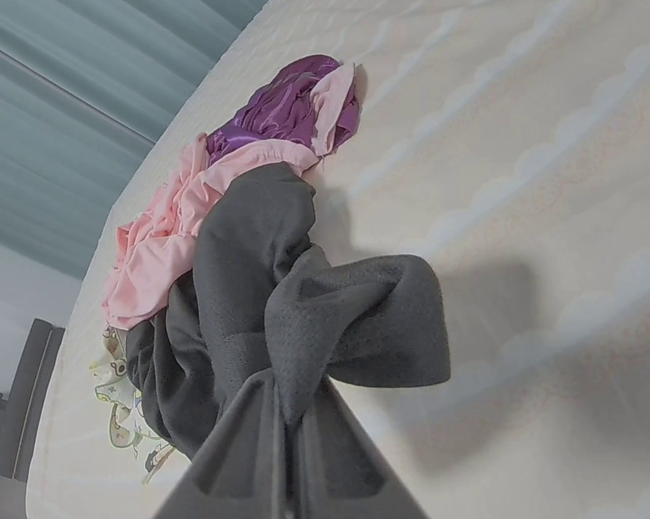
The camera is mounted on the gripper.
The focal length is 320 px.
how much farther the spot at pixel column 43, row 323 is than the spot at pixel column 574, row 265 (mm) = 1833
the spot at pixel column 375, row 204 observed depth (mm) = 222
camera-nearest of the spot at pixel column 488, row 386 and the spot at pixel column 448, row 44 = spot at pixel column 488, row 386
the spot at pixel column 521, row 55 distance from viewpoint (mm) = 169
distance camera to the spot at pixel column 460, row 79 (mm) = 201
